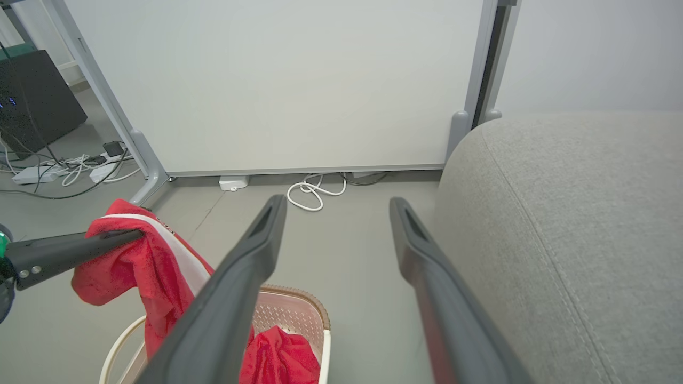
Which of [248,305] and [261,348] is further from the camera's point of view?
[261,348]

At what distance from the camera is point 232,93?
27.13 inches

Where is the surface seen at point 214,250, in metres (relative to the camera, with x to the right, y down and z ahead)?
(-0.331, 0.162, 0.690)

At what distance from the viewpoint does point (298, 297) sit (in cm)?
39.8

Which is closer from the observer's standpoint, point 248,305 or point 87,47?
point 248,305

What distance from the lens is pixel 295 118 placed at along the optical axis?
718mm

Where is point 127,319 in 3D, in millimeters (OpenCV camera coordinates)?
(-468, 288, 554)

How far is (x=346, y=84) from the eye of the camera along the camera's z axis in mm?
648

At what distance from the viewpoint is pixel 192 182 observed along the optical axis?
3.156 feet

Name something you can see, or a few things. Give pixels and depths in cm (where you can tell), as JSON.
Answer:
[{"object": "black cabinet", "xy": [31, 96]}, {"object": "lifted garment", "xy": [144, 256], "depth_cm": 20.2}, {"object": "basket", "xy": [299, 295], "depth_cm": 39.7}, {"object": "seat", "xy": [576, 214], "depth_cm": 22.1}]

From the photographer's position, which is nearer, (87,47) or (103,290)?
(103,290)

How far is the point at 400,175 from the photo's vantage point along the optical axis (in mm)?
872

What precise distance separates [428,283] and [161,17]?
802 mm

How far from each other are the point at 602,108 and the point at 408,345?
0.73 meters

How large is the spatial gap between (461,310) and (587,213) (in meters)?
0.24

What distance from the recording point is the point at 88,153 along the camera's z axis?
4.330 ft

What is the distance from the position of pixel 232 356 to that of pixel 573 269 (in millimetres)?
245

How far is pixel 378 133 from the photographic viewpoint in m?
0.72
